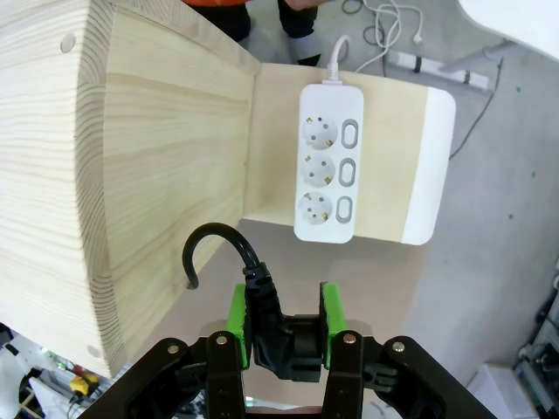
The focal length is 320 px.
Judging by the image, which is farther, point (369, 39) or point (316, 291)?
point (369, 39)

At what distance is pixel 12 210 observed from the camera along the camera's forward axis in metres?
0.11

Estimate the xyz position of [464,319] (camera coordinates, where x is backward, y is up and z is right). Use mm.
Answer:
(-1441, -547, 987)

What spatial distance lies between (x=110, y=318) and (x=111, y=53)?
123mm

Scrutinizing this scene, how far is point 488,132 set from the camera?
1180mm

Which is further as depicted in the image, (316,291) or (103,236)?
(316,291)

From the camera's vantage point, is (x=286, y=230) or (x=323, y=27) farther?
(x=323, y=27)

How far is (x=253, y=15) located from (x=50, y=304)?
1.30 metres

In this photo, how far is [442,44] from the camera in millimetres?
1101

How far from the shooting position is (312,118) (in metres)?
0.33

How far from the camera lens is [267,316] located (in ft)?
0.44

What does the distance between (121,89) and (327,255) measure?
15.33 inches

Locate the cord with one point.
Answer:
(213, 228)

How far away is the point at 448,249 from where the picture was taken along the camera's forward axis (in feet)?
4.44

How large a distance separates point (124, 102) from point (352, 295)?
1.431 ft

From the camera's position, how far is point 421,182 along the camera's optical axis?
36.6 centimetres

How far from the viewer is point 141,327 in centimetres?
16.9

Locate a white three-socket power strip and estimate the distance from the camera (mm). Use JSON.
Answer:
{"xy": [327, 175], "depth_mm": 341}

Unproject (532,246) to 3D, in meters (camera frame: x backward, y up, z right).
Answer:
(-1.281, -0.155, 1.320)
